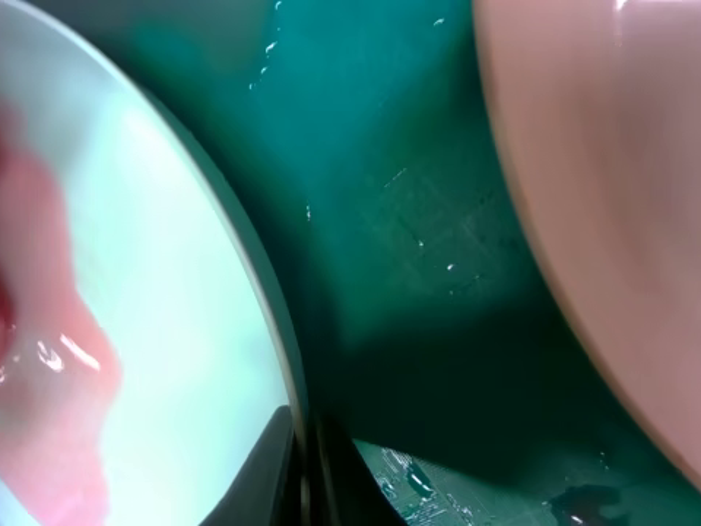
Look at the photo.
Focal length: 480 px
farther from lens, the point at (545, 306) or the point at (657, 323) ... point at (545, 306)
the point at (416, 402) camera distance (inches) ... 4
the point at (545, 306) → the point at (381, 59) length (inches) ... 2
nearer the camera, the point at (665, 317) or the point at (381, 59) ... point at (665, 317)
depth at the point at (381, 222) (inches) ... 4
the point at (339, 265) distance from lens (inches) ... 4
